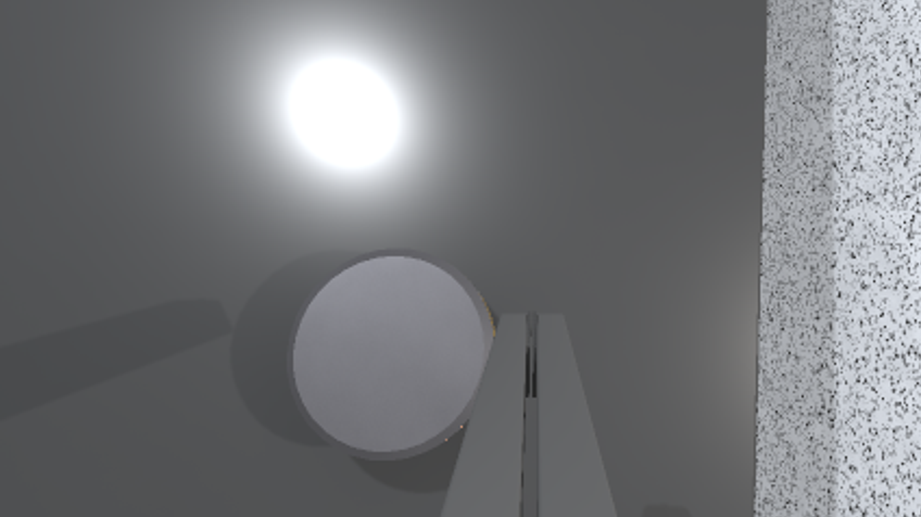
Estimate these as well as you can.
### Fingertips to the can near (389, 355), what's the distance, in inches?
It's 4.1in.

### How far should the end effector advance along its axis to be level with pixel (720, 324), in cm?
11.5cm ahead.

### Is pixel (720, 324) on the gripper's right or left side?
That's right.

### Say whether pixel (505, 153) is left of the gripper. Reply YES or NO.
YES

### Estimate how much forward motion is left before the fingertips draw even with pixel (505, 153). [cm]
Pixel (505, 153): 14.9cm.

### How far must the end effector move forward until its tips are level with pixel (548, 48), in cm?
17.7cm.

